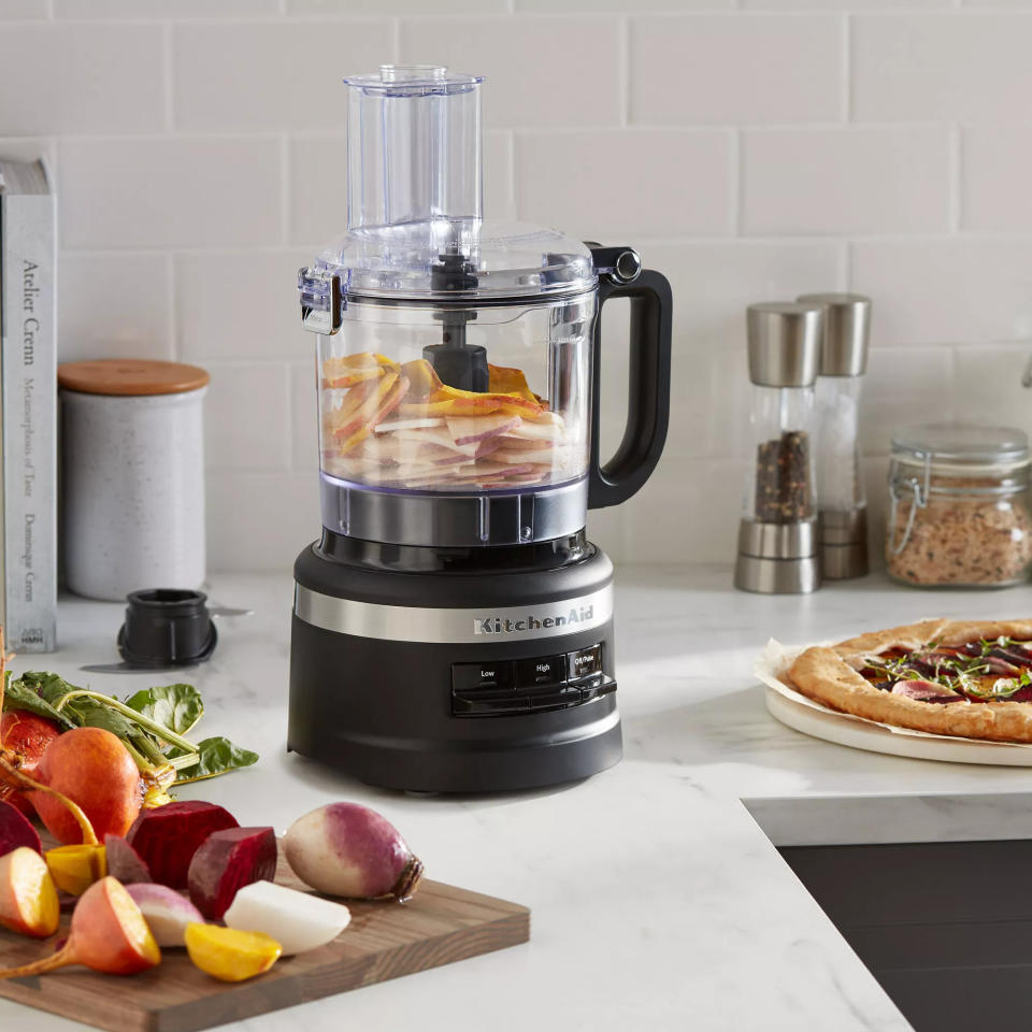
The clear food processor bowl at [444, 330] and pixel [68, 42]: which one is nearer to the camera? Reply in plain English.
The clear food processor bowl at [444, 330] is the nearer one.
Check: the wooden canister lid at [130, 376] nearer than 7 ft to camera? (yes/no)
yes
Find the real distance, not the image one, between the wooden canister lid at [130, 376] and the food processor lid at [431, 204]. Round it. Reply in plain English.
Roughly 1 ft in a straight line.
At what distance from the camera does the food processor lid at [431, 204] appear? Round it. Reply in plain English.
I'd estimate 5 ft.
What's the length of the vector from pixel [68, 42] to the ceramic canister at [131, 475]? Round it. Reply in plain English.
About 1 ft, straight-line.
